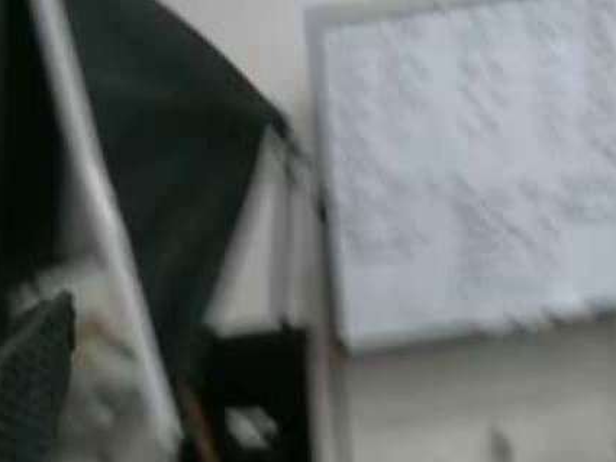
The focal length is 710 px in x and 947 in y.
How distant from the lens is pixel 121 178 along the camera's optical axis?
3.744ft

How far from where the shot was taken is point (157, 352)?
3.898ft

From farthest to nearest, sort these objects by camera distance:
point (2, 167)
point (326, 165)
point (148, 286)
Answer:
point (326, 165), point (148, 286), point (2, 167)

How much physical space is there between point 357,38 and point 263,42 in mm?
351

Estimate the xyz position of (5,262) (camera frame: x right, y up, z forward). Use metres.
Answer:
(-0.424, -0.034, 0.976)

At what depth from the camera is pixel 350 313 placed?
242.8 centimetres

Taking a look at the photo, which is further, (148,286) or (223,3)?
(223,3)

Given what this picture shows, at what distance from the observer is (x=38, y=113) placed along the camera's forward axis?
110.4 centimetres

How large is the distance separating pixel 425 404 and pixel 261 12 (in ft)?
4.067

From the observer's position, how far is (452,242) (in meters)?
2.422

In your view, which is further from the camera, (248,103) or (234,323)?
(234,323)

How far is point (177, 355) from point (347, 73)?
1.336 meters

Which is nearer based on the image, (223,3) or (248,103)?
(248,103)

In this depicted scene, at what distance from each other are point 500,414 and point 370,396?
0.502m

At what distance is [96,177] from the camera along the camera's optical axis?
108.5 centimetres

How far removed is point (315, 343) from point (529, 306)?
0.775m

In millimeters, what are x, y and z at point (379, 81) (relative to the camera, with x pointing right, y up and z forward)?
(235, 370, 2374)

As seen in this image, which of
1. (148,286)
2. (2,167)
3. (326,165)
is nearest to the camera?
(2,167)

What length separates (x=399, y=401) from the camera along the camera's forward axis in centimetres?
264.9

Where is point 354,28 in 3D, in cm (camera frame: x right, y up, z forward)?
(15.2, 50.0, 236.1)

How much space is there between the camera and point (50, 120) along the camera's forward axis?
45.49 inches

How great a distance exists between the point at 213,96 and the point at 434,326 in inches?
55.77

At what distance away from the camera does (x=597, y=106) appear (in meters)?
2.407
